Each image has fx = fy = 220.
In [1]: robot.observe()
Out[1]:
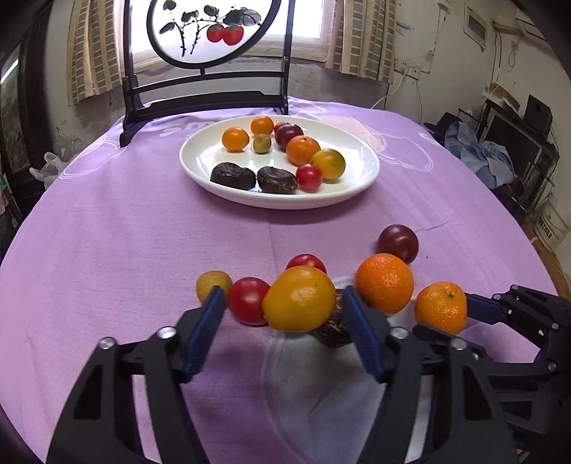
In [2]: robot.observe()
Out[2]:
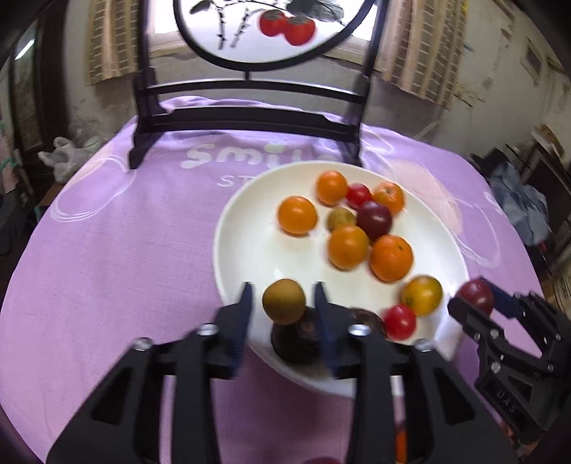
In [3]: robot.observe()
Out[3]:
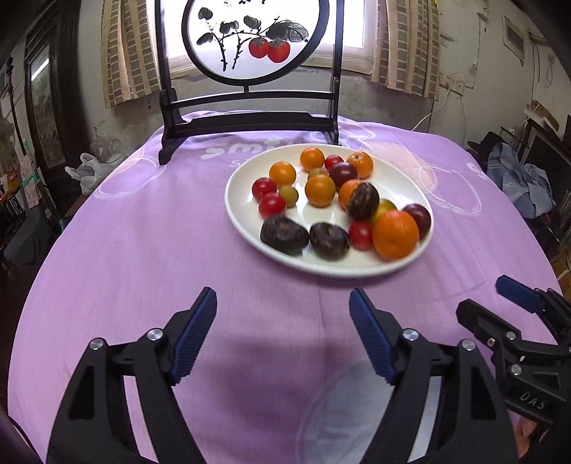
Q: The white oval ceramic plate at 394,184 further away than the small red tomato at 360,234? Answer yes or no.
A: yes
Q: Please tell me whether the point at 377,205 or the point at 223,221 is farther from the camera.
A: the point at 223,221
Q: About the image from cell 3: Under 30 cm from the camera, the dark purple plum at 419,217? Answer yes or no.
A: yes
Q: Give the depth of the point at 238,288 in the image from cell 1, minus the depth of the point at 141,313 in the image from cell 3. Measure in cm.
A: -3.5 cm
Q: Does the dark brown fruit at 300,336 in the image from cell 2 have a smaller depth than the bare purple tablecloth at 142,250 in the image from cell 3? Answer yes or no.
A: yes
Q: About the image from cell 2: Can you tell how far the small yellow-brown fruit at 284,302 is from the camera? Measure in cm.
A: 10.3 cm
